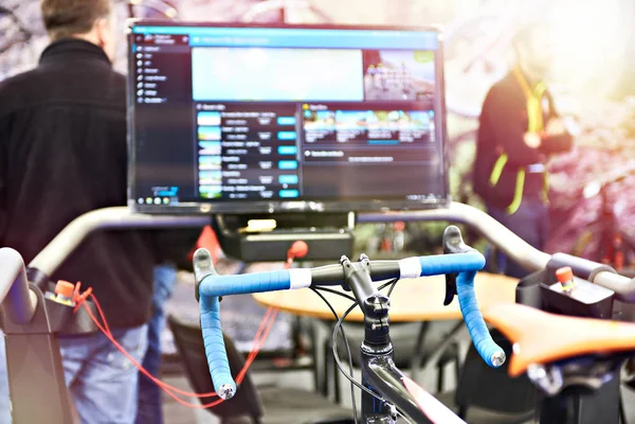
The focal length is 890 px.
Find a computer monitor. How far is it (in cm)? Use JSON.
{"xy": [284, 119], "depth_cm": 153.3}
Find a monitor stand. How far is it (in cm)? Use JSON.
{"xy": [284, 234], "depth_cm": 150.4}
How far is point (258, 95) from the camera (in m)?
1.526
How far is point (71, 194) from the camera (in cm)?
177.6
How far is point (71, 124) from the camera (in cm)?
177.1
